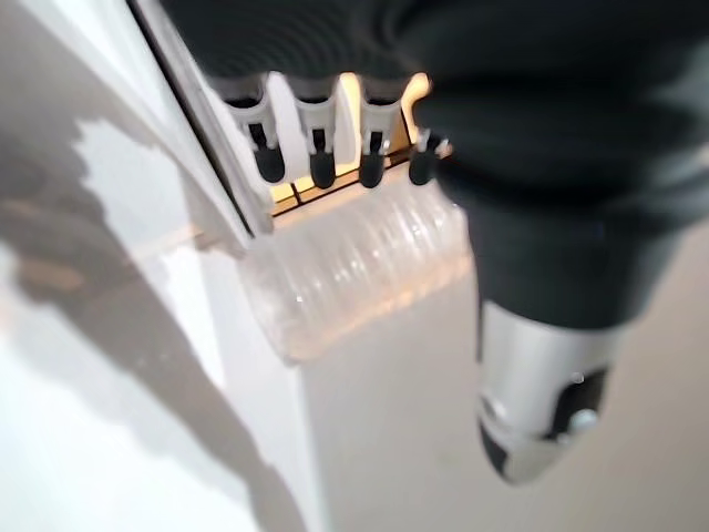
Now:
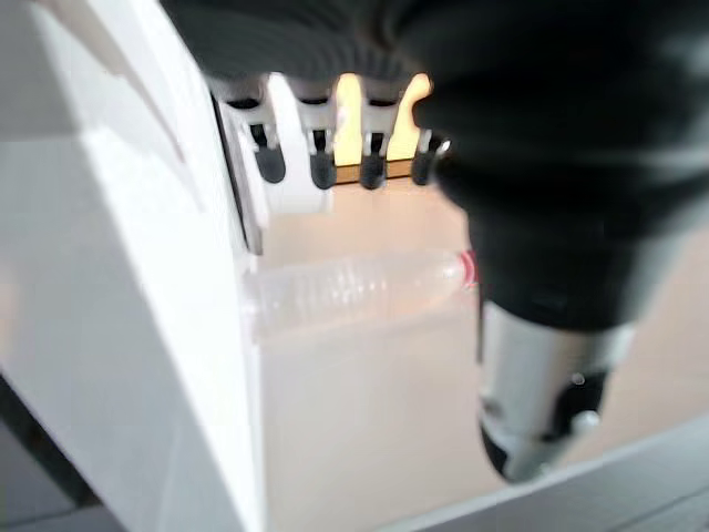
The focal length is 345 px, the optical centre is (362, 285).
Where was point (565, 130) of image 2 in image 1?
on the gripper
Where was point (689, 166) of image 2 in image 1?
on the gripper
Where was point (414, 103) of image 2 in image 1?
on the gripper
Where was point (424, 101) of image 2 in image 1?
on the gripper
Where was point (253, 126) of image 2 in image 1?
on the gripper
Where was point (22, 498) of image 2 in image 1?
out of view
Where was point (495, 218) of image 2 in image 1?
on the gripper
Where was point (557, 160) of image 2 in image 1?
on the gripper
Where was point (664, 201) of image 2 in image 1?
on the gripper
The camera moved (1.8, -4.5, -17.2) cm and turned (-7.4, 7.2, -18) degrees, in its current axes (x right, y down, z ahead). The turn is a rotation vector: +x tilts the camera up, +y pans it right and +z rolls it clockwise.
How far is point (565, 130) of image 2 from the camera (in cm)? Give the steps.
Same point in image 1: it moves with the camera, so can't triangulate
Depth ≈ 4.9 cm
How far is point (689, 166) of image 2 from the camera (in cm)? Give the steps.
Same point in image 1: it moves with the camera, so can't triangulate
Depth ≈ 4.9 cm
